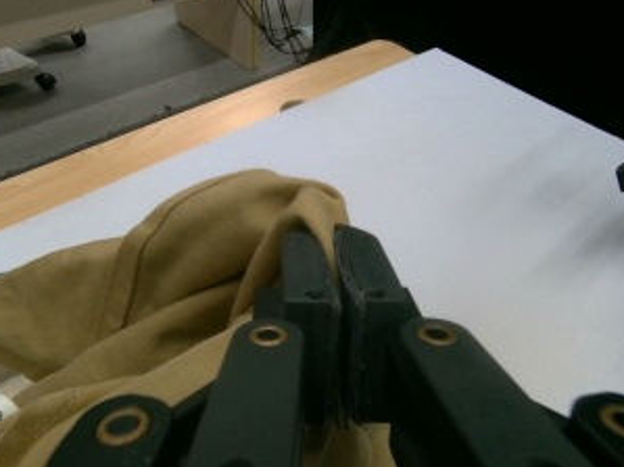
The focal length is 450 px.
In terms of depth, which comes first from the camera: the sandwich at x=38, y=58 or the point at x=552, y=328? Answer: I'd need a view that shows the sandwich, and this one doesn't.
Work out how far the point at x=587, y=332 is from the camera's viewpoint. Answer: roughly 37.3 centimeters
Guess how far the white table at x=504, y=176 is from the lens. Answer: roughly 50.0 centimeters
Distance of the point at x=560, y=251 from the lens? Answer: roughly 43.1 centimeters
